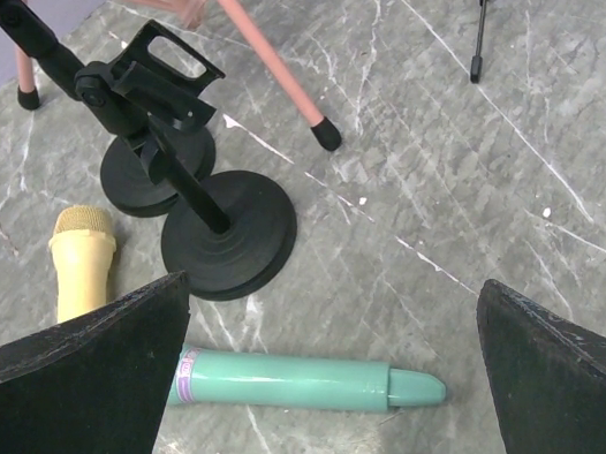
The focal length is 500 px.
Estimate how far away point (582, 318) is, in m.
0.336
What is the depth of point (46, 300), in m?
0.427
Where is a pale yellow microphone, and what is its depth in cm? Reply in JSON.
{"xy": [82, 266], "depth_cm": 39.0}
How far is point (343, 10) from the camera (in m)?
0.514
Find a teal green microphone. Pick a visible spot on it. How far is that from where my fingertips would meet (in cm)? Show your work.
Where the fingertips would meet: at (332, 287), depth: about 14.9 cm
Teal green microphone: at (293, 379), depth: about 32.4 cm
Forward = object depth - fingertip depth = 32.4 - 14.9 = 17.5 cm
Right of the fingertips: about -3.3 cm
Down from the fingertips: about 8.1 cm
Total distance = sqrt(forward^2 + right^2 + down^2) = sqrt(17.5^2 + (-3.3)^2 + 8.1^2) = 19.6 cm
